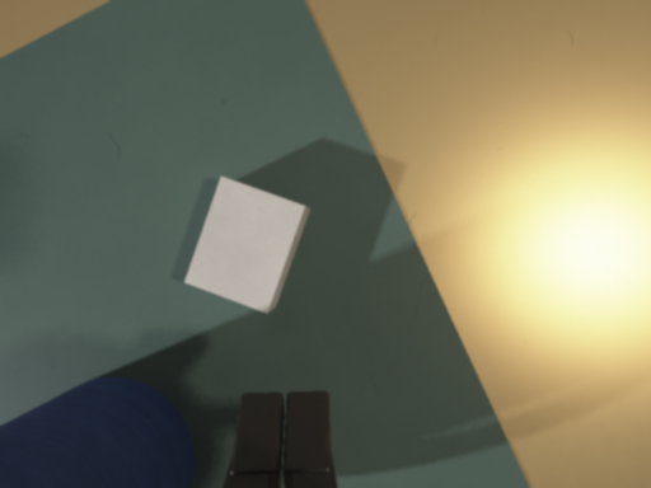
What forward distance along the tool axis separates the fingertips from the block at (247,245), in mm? Looks like 86mm.
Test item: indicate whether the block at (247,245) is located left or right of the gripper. For the block at (247,245), it's left.
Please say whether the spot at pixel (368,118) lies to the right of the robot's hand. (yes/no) yes
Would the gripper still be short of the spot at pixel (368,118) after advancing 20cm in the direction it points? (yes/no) no
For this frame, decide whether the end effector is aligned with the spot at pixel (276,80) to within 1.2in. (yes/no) no
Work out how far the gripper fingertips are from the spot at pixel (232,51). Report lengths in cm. Roughly 16.3cm.
